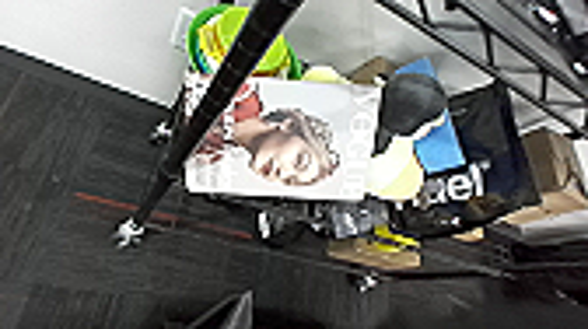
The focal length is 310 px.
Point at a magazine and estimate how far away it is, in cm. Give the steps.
Position in the image: (285, 145)
Endpoints: (278, 193), (287, 82)
Apparent size = sqrt((287 - 278)**2 + (193 - 82)**2) = 111 px
Physical size ~ 15.9 cm
Depth = focal length * physical size / apparent size = 310 * 15.9 / 111 = 44.4 cm
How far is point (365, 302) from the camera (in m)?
1.30
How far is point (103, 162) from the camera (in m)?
0.96
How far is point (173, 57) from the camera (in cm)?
78.1
